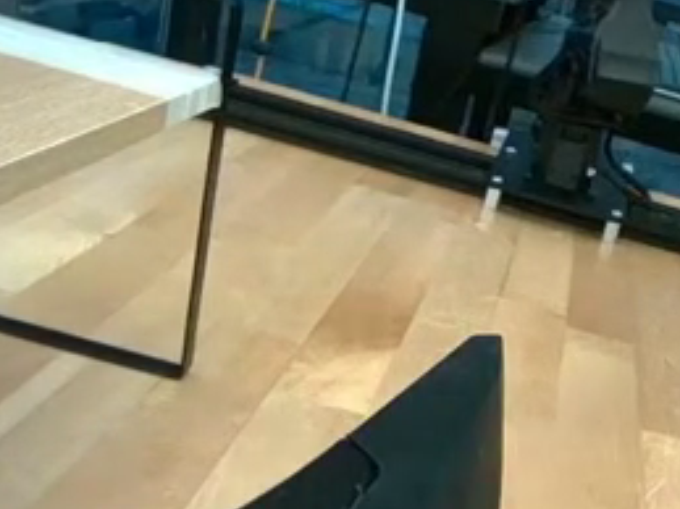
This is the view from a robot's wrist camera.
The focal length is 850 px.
**Question:** Judging by depth only, is the surface at (98, 337) nearer to the viewer than the surface at (329, 17)? (yes/no)
**Answer:** Yes

**Question:** In this picture, how far from the camera is the surface at (248, 258)? Give it in millimetres.
**Answer:** 568 millimeters

**Question:** How far apart, point to point, are the surface at (297, 421) and the surface at (510, 247)? Give it in millimetres.
**Answer:** 308 millimeters

**Question:** How far is the surface at (576, 98) from me, looking through this camera? Give it in millimetres.
**Answer:** 692 millimeters

**Question:** Which one is less deep in the scene, the surface at (129, 268) or the surface at (510, 247)?
**Answer:** The surface at (129, 268)

**Question:** How far is the surface at (129, 268) away from the surface at (329, 17)? Give it in millimetres.
**Answer:** 905 millimeters

**Question:** The surface at (297, 421): less than 550 millimeters from camera? (yes/no)
**Answer:** Yes

